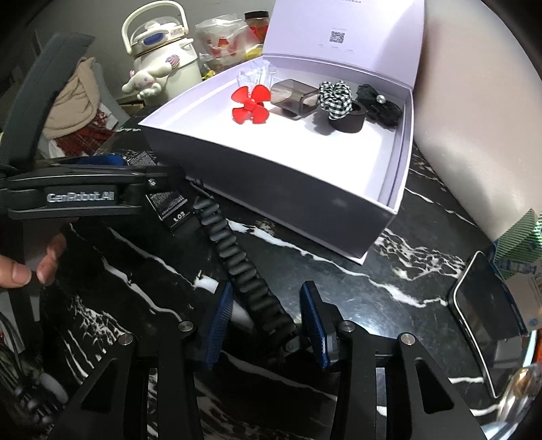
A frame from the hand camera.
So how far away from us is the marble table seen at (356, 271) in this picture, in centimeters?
Roughly 13.2 cm from the viewpoint.
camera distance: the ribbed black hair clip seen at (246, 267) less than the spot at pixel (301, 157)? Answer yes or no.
Yes.
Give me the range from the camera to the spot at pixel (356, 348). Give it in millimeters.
Close to 60 mm.
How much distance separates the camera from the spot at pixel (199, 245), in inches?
Looks like 6.0 in.
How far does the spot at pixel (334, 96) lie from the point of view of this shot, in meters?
The depth is 0.164 m.
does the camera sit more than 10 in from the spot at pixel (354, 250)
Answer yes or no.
No.
